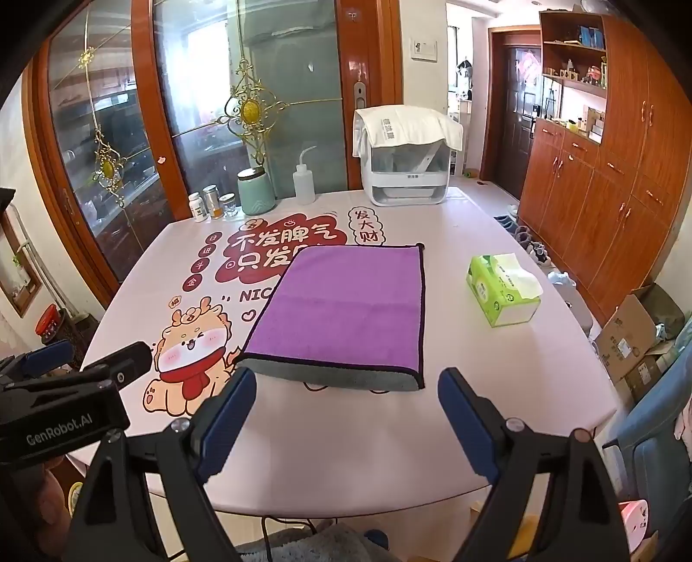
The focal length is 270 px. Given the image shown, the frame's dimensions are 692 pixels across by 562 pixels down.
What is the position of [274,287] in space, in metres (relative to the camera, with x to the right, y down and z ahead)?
(-0.147, -0.020, 0.526)

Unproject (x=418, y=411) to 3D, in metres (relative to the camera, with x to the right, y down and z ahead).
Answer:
(0.099, 0.159, 0.334)

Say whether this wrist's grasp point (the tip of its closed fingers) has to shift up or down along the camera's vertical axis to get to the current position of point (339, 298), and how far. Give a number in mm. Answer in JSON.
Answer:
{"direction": "up", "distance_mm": 33}

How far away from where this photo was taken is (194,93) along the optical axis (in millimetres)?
562

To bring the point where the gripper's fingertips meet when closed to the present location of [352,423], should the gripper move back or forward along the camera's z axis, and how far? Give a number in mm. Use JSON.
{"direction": "forward", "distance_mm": 201}

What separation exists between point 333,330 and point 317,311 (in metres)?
0.05

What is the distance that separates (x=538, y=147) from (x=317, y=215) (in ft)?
6.70

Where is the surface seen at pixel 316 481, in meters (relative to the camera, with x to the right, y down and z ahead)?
(-0.038, 0.233, 0.274)

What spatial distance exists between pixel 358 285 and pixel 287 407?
26.6 cm

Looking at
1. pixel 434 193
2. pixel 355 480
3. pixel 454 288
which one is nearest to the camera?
pixel 355 480

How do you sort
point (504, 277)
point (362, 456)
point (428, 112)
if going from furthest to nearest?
point (428, 112)
point (504, 277)
point (362, 456)

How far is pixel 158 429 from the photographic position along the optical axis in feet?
1.02

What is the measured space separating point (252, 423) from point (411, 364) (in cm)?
25.2

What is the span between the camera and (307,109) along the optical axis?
26.88 inches

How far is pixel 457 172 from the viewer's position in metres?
2.96

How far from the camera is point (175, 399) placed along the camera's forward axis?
0.35 meters

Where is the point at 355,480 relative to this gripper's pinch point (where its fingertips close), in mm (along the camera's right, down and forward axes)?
(9, 192, 144)

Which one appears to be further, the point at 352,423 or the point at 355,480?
the point at 352,423

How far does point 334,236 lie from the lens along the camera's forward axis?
25.81 inches

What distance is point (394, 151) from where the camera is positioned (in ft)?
2.13

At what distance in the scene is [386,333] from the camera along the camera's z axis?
0.43 m

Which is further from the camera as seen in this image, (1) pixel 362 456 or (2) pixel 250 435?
(2) pixel 250 435

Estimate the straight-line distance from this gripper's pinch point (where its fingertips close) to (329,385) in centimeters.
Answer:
26.2

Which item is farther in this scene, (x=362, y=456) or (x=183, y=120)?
(x=183, y=120)

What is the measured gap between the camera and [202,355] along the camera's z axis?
1.371 ft

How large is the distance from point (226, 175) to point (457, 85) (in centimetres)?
316.8

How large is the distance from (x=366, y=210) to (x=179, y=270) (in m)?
0.56
